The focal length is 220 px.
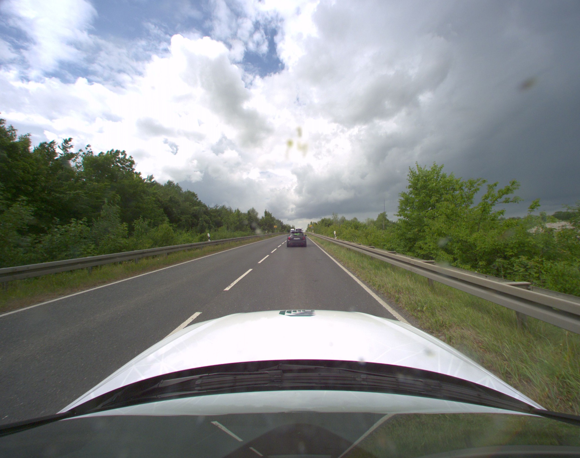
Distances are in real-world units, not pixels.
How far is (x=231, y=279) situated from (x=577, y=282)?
762 centimetres

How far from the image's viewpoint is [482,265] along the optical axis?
6041 mm

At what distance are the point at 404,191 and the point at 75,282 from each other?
511 inches

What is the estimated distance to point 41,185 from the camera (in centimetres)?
1277

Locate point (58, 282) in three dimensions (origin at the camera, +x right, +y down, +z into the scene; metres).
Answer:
(-6.28, 1.44, 5.79)

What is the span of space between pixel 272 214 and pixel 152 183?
45.5 meters

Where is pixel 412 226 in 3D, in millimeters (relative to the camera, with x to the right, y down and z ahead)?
(5349, -69, 9825)

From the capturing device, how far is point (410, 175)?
33.4 ft

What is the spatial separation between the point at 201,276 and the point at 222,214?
6958cm

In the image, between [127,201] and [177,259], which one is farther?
[127,201]

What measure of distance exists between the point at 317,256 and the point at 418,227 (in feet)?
16.4

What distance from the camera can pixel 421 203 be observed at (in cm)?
1015

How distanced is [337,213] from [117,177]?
5908cm

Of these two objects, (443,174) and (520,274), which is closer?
(520,274)

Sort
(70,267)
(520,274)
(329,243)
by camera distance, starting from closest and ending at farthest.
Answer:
(520,274) → (70,267) → (329,243)

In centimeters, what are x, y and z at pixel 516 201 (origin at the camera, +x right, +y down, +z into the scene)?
(604, -71, 590)

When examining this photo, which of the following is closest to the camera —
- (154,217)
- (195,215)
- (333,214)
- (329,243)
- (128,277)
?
(128,277)

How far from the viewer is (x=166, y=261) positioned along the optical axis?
9.89m

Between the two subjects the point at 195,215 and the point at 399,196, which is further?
the point at 195,215

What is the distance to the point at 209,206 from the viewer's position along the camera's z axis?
167 ft

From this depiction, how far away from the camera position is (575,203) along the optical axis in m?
5.24

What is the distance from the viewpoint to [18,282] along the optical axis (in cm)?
541

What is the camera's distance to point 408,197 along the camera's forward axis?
10.3 metres
